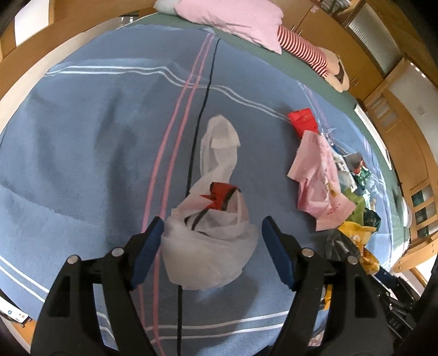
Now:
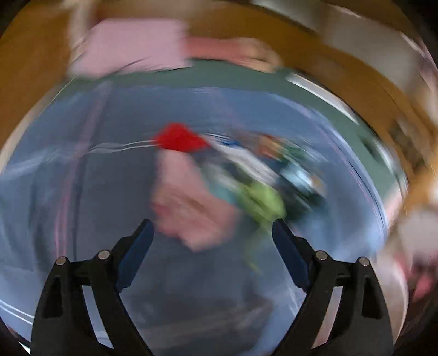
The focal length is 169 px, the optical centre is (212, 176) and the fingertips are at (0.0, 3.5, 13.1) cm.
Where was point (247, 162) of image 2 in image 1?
[344, 168]
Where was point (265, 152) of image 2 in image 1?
[350, 166]
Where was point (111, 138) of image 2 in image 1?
[231, 87]
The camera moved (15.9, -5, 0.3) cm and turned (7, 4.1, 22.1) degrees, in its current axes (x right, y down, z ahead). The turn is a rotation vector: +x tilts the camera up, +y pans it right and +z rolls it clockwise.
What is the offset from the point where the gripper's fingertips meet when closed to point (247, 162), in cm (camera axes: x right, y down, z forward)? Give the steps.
In image 1: (344, 168)
Lens distortion: too large to triangulate
Depth ≈ 26.8 cm
Right of the camera ≈ 5.7 cm
Down from the camera ≈ -2.2 cm
Offset = (right, down, depth) − fingertips = (5.7, -2.2, 26.8) − (0.0, 3.5, 13.1) = (5.7, -5.7, 13.7) cm
Between the fingers? no
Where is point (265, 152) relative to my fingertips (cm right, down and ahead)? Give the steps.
In image 1: (350, 166)
Lens distortion: too large to triangulate
Depth ≈ 27.5 cm
Right of the camera ≈ 9.1 cm
Down from the camera ≈ -4.1 cm
Offset = (right, down, depth) − fingertips = (9.1, -4.1, 27.5) − (0.0, 3.5, 13.1) = (9.1, -7.6, 14.4) cm
Between the fingers? no
